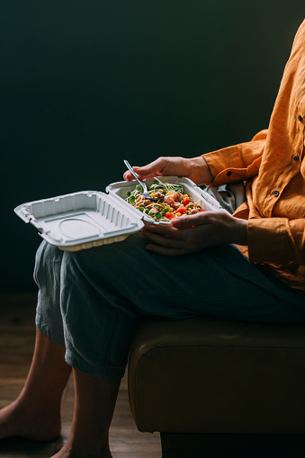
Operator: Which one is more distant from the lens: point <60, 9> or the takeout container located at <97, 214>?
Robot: Point <60, 9>.
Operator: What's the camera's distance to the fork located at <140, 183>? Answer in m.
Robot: Roughly 1.977 metres.
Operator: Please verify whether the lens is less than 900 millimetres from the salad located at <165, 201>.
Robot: Nope.
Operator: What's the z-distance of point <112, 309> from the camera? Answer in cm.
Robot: Roughly 176.3 centimetres.
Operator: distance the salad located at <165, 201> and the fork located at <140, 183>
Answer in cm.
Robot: Roughly 11.4 centimetres.
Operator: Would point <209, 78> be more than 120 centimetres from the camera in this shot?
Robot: Yep.
